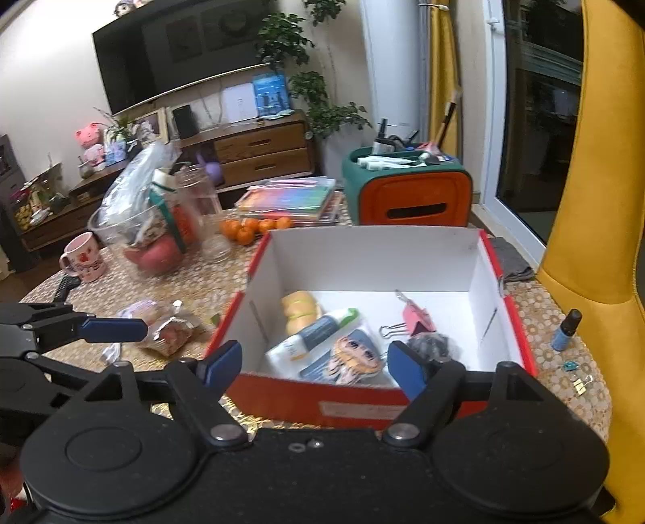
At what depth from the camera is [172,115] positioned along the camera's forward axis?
160.6 cm

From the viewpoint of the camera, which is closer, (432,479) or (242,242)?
(432,479)

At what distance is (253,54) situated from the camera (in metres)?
1.40

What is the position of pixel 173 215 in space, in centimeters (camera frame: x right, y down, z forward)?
(-24.5, -10.2, 46.3)

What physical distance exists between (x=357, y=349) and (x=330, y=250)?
0.15m

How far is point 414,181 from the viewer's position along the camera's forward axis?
394mm

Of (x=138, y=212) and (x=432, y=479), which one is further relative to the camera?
(x=138, y=212)

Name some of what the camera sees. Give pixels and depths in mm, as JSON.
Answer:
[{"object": "yellow plush toy", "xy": [300, 310], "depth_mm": 356}, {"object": "small blue bottle", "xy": [566, 331], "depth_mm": 268}, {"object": "tube", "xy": [315, 335], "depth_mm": 305}, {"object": "pink binder clip", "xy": [417, 321], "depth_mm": 329}, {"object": "cartoon card", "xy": [355, 357], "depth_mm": 281}]

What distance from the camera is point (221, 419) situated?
0.06 metres

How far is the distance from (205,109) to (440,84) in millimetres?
1425

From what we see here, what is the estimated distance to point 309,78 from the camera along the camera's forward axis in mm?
1427

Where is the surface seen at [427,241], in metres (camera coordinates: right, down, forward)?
(0.137, -0.043, 0.356)

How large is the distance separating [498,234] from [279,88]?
1.50 meters

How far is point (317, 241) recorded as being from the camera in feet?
1.27

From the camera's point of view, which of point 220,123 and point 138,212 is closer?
point 138,212

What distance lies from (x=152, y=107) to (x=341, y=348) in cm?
208.2

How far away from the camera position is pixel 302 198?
1.911ft

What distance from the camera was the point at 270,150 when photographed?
1537 millimetres
